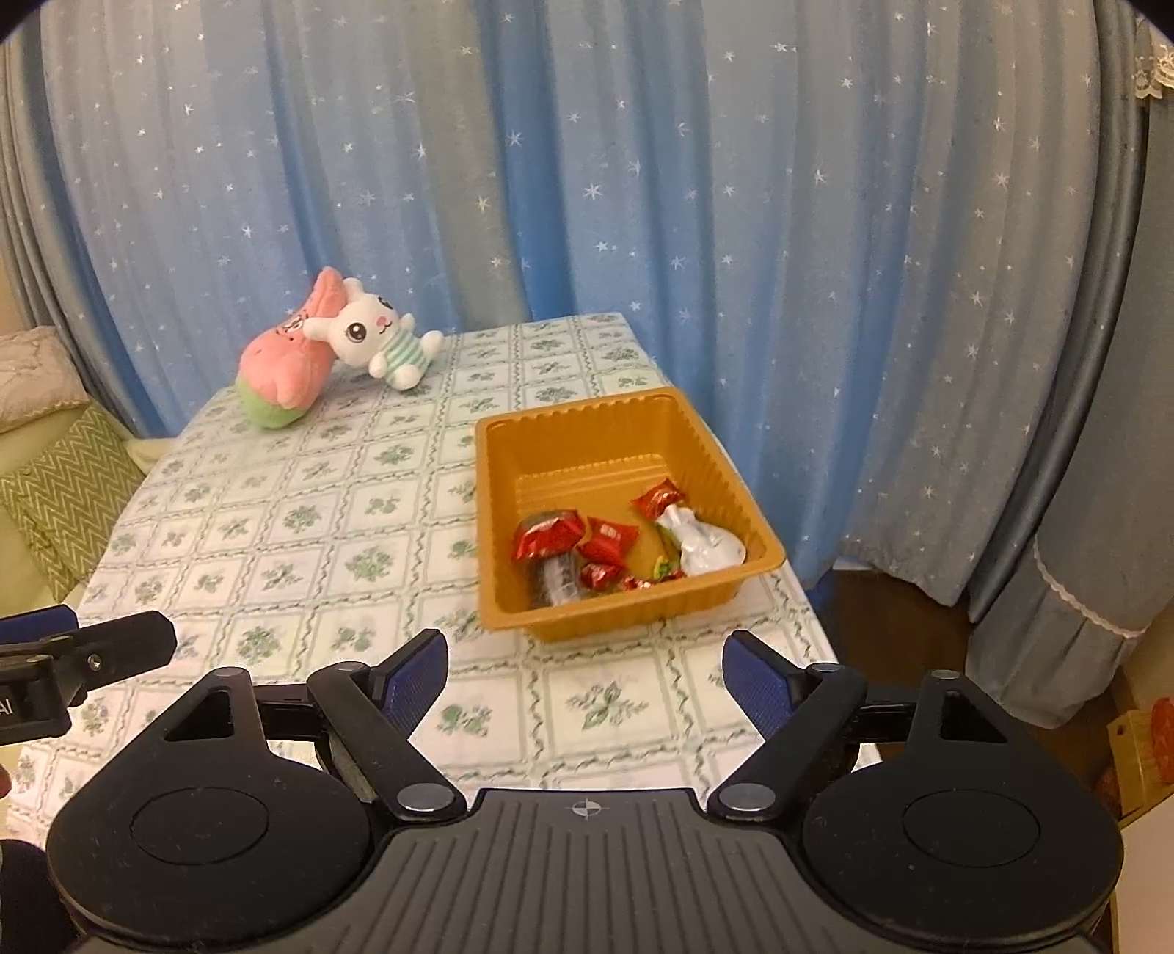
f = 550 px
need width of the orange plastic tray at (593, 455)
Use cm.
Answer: 21.7cm
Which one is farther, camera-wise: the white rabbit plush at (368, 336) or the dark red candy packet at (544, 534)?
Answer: The white rabbit plush
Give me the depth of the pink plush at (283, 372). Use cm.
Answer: 65.5cm
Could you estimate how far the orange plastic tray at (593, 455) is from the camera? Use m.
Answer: 0.578m
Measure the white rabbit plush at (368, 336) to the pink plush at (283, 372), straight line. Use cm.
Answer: 13.0cm
